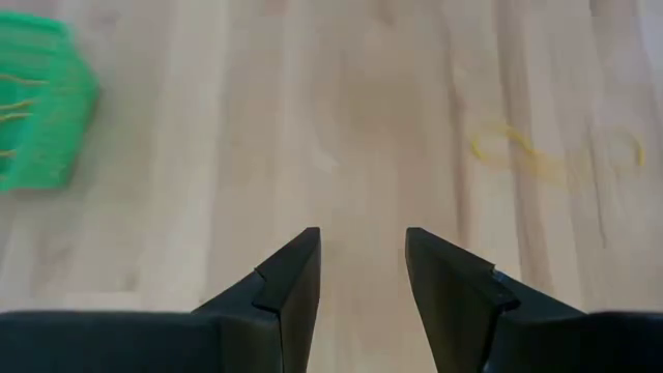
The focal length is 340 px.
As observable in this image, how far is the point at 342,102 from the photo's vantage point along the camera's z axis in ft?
0.897

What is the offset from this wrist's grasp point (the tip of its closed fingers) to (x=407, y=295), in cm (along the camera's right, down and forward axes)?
(4.3, 5.8, 13.5)

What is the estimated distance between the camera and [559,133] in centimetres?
28.0

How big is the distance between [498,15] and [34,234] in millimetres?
414

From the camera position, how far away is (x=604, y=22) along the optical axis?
0.306 metres

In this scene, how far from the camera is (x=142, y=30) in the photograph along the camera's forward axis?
276 millimetres

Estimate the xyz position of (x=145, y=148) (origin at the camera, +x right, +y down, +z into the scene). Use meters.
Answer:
(-0.144, -0.032, 0.255)

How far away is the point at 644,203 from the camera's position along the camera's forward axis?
27.1cm

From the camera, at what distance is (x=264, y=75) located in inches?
10.80

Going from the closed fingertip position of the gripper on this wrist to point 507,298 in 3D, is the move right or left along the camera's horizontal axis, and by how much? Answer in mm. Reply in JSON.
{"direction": "right", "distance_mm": 22}

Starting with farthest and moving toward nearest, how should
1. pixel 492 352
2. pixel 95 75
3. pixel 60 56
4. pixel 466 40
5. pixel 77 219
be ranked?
pixel 466 40 → pixel 95 75 → pixel 77 219 → pixel 60 56 → pixel 492 352

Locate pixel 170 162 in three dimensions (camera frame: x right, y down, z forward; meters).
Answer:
(-0.125, -0.021, 0.254)

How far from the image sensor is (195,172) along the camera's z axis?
0.254 m

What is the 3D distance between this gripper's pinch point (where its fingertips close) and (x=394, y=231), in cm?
14.9

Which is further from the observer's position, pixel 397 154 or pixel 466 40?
pixel 466 40

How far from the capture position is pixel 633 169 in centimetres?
27.7

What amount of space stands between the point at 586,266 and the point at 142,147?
355mm

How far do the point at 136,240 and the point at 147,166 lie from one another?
5.6 cm

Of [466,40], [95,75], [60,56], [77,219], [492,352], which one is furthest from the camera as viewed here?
[466,40]

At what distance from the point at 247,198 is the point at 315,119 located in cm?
8.2

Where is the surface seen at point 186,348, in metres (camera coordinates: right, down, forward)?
(-0.016, 0.017, 0.036)

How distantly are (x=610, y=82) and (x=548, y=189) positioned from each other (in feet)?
0.396

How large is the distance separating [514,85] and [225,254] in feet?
0.900

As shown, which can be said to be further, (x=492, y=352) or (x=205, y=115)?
(x=205, y=115)

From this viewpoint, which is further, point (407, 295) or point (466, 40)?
point (466, 40)

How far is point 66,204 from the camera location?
0.796 feet

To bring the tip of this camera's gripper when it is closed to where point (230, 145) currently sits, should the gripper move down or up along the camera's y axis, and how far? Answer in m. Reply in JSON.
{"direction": "up", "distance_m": 0.053}
